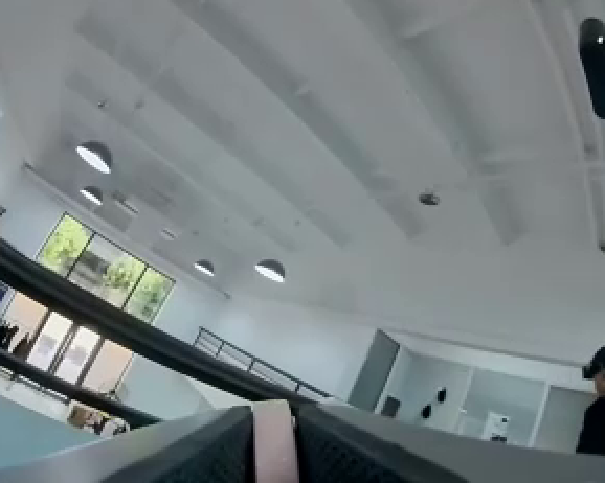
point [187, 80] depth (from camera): 381 cm
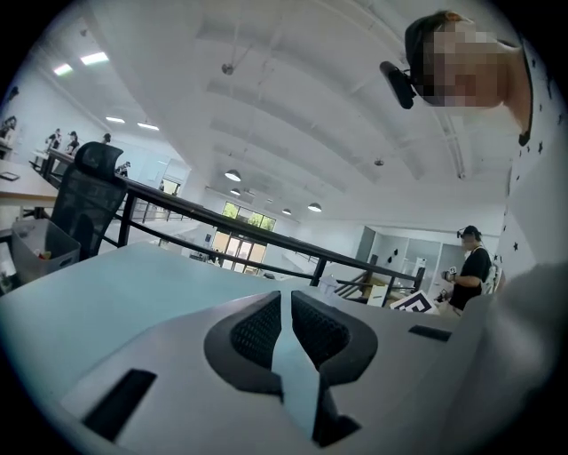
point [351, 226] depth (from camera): 485 cm
